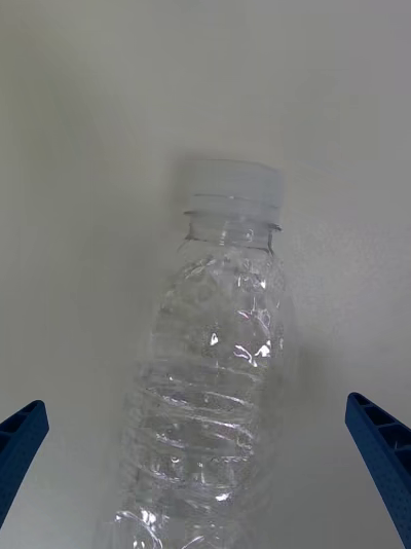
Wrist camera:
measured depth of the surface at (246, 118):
17.0 centimetres
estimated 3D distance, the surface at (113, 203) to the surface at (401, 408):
15.1 centimetres
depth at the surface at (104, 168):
17.3 centimetres
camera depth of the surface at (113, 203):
17.3 centimetres
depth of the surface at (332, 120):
16.9 centimetres
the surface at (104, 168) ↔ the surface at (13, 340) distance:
8.6 centimetres
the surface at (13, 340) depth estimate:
17.7 centimetres
